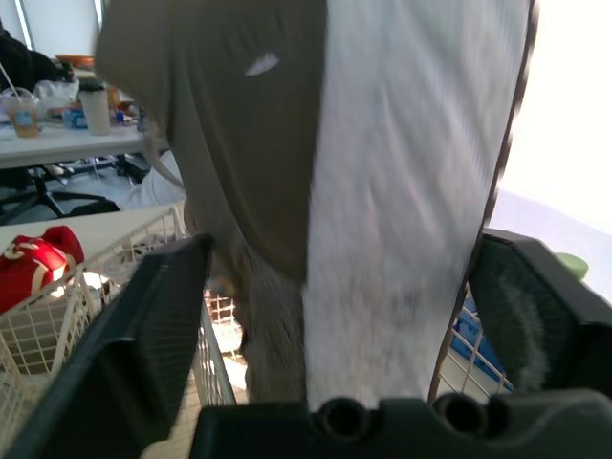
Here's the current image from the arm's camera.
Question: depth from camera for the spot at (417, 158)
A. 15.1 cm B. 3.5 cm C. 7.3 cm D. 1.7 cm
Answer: C

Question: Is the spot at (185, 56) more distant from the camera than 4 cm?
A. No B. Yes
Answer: B

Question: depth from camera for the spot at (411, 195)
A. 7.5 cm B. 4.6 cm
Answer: A

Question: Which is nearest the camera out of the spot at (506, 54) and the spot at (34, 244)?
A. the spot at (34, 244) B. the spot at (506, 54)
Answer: B

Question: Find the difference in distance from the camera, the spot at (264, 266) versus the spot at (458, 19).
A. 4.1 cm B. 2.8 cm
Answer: B

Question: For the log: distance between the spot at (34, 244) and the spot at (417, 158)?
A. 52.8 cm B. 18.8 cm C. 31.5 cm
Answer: A

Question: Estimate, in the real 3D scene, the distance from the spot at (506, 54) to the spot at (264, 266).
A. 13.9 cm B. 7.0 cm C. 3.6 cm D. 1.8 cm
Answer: B

